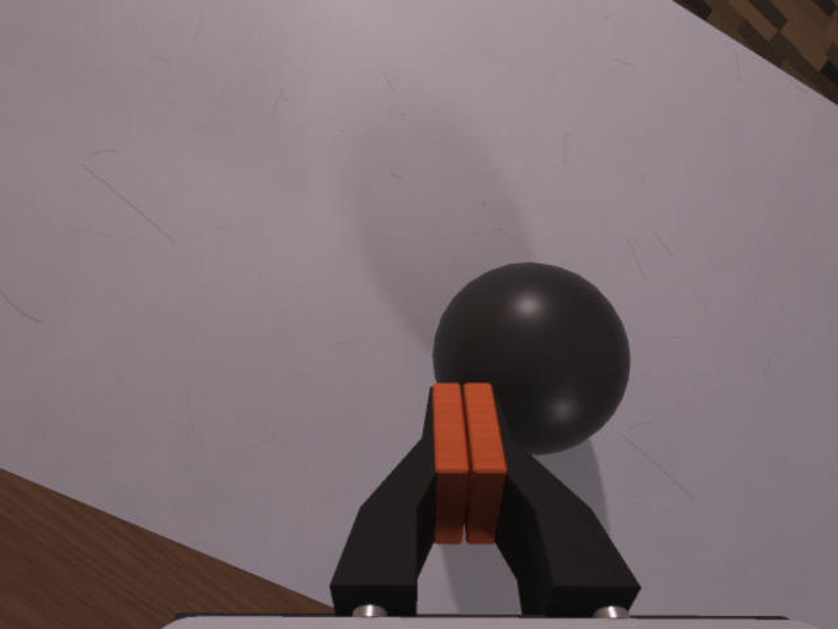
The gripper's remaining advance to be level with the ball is 2.0 cm.
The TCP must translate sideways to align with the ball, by 2.3 cm right.
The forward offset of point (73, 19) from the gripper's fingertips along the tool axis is 12.7 cm.
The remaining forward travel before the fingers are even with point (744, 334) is 8.9 cm.
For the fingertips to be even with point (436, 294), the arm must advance 8.3 cm.
